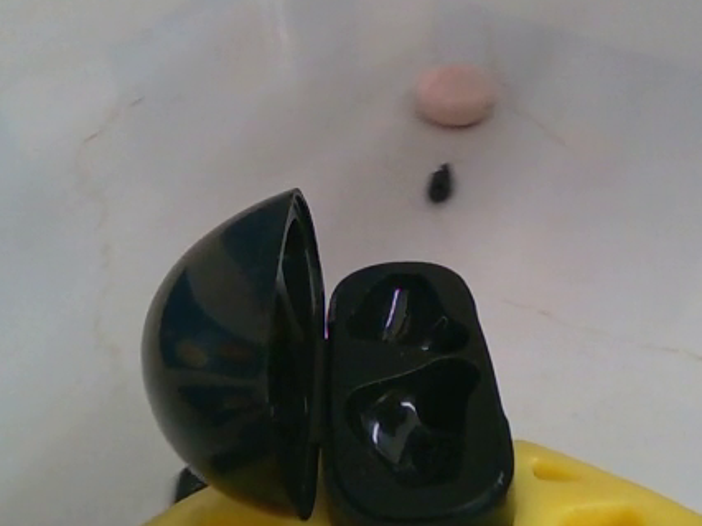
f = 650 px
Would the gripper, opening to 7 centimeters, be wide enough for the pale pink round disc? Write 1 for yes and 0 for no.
1

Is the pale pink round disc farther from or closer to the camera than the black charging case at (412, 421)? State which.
farther

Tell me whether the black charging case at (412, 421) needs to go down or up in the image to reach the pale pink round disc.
up

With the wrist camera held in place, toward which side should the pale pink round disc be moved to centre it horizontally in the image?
left

